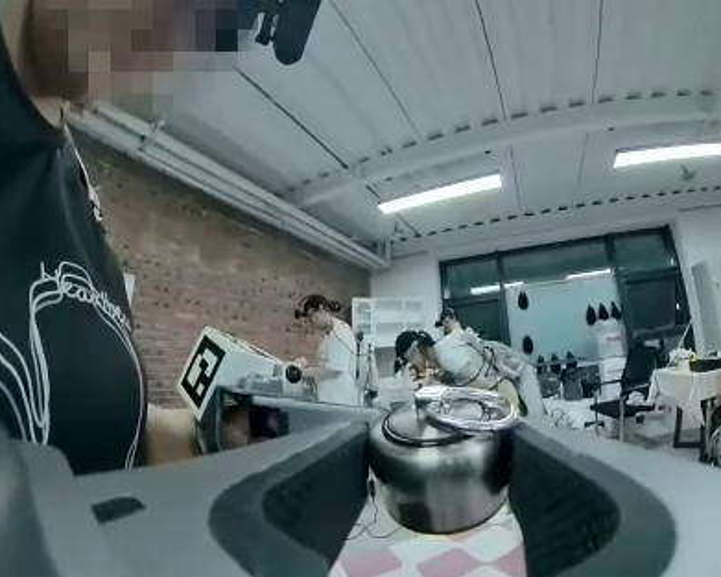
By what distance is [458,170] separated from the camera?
2.556 meters

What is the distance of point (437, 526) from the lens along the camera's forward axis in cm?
7.2

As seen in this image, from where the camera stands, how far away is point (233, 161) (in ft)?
8.374

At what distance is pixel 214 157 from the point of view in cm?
248.2

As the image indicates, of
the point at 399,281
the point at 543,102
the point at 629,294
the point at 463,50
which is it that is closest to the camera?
the point at 463,50

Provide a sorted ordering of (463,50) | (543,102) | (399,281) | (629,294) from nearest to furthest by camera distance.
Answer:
1. (463,50)
2. (543,102)
3. (629,294)
4. (399,281)

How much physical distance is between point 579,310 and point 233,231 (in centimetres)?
429.2

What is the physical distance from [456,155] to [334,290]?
93.35 inches

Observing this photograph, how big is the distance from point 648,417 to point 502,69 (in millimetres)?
3796

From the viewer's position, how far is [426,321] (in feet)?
13.048

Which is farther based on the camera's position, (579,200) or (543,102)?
(579,200)

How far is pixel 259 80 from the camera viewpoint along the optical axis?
5.623 feet

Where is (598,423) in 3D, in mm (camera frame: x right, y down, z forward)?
(2654, 1625, 2262)

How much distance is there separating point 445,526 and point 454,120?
8.033ft

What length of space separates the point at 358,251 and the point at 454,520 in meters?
3.700

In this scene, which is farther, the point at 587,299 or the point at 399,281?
the point at 399,281

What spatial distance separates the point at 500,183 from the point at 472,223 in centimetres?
161.5

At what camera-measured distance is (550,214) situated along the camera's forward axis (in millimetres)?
3095

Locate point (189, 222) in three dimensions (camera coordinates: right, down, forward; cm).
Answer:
(-148.4, -55.0, 230.6)

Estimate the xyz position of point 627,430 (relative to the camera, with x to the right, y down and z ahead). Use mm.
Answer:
(2682, 1553, 1844)

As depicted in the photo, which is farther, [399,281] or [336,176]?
[399,281]

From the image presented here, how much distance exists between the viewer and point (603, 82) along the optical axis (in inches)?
47.78

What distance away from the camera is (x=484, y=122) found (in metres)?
1.899
